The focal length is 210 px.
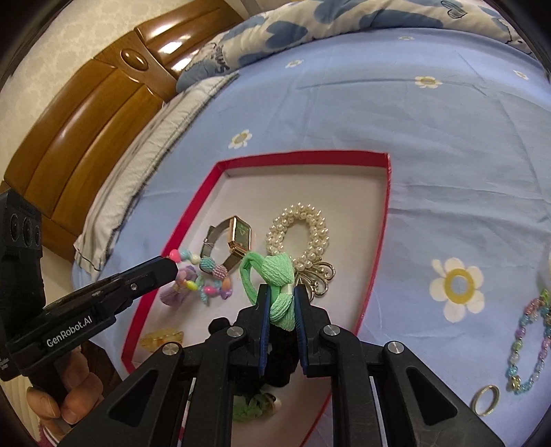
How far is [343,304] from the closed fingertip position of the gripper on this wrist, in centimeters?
4.4

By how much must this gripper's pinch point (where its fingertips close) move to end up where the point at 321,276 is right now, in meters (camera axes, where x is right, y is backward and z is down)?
(0.028, -0.019, -0.007)

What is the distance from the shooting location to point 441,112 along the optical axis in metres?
0.166

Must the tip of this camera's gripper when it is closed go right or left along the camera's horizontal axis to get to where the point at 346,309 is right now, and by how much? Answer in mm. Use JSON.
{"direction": "right", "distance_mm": 44}

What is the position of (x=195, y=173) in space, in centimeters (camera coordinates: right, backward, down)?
(-14.5, -33.0, -10.7)

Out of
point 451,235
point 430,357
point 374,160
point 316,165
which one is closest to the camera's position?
point 430,357

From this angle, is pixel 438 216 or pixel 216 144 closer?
pixel 438 216

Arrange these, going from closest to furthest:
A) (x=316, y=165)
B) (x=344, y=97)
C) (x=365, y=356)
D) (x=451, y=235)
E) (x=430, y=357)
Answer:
1. (x=365, y=356)
2. (x=430, y=357)
3. (x=451, y=235)
4. (x=316, y=165)
5. (x=344, y=97)

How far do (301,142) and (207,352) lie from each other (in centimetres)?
24.4

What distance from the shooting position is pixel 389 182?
0.138 m

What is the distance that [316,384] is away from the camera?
0.375 ft

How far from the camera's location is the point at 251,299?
5.29 inches

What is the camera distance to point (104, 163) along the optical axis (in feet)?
1.945

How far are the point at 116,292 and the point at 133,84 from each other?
1.014 metres

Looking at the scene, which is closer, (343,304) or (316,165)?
(343,304)

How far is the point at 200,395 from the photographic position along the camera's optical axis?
0.045 meters

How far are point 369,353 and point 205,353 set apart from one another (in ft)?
0.199

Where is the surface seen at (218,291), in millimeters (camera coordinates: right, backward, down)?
(-56, -184, 50)

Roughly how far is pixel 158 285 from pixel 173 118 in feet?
1.788

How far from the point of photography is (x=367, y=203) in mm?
167

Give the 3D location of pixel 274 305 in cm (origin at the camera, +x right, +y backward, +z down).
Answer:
(-0.3, -11.2, 3.8)

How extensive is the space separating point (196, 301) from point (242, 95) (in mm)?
466

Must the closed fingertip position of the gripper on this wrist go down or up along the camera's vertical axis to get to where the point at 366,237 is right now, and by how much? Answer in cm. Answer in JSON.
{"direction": "up", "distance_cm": 3.6}

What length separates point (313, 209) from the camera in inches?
6.88

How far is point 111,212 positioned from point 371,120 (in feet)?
1.804

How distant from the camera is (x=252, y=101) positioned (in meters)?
0.379

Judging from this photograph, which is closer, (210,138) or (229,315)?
(229,315)
